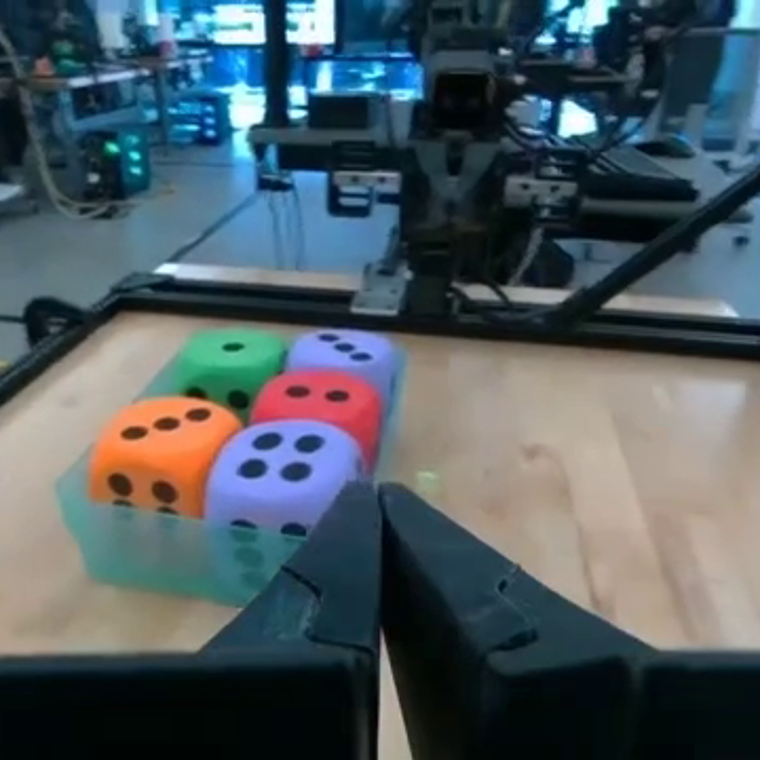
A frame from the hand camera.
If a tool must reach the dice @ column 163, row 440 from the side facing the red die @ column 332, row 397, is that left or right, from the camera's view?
right
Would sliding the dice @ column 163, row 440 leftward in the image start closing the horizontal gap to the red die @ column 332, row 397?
no
